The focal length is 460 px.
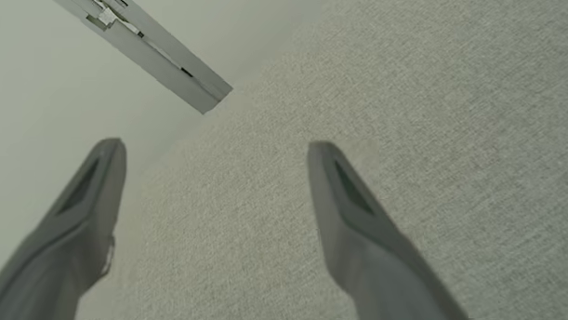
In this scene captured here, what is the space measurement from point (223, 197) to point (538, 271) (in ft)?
0.679

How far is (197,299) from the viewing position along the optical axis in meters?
0.299

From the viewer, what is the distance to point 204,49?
2.424 feet

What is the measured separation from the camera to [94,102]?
749 mm

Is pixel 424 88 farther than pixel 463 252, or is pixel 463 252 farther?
pixel 424 88

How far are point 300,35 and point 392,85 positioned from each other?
6.54 inches

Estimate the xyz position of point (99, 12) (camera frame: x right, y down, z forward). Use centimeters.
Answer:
(-28.4, -22.9, 66.6)

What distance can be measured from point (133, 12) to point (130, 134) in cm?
22.3

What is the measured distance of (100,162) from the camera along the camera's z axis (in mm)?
93

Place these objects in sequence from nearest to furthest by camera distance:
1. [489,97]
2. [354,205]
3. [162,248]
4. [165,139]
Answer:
[354,205] < [489,97] < [162,248] < [165,139]

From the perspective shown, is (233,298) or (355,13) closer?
(233,298)

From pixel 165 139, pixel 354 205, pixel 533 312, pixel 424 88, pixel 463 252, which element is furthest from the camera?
pixel 165 139

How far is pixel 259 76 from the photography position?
1.447 feet

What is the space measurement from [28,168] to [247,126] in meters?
0.604

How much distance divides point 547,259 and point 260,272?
0.465 feet

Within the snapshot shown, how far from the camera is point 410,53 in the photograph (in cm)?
29.7

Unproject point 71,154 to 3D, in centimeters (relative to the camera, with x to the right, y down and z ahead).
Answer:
(-38.6, -0.7, 79.6)

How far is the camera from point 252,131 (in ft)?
1.225

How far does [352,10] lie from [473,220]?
22.7cm

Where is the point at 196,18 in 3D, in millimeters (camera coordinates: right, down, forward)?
(-136, -225, 705)

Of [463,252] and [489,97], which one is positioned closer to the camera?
[463,252]

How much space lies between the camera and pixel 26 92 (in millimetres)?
711

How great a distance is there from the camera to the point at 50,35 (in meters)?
0.666
